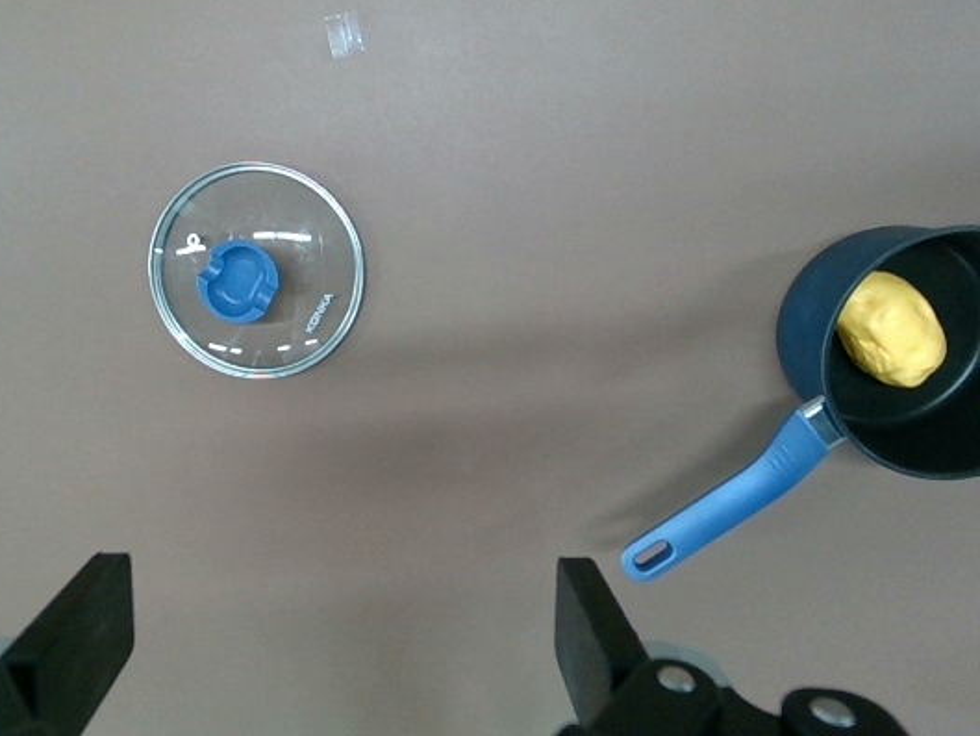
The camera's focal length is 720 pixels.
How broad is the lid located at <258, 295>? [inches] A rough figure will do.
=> Maybe 7 in.
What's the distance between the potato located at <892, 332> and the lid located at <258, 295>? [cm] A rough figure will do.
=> Roughly 45 cm.
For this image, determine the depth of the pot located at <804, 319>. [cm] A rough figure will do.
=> Around 50 cm.
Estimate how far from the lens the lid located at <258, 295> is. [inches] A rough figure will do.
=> 20 in from the camera.
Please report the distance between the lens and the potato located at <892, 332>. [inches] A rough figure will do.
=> About 19 in.
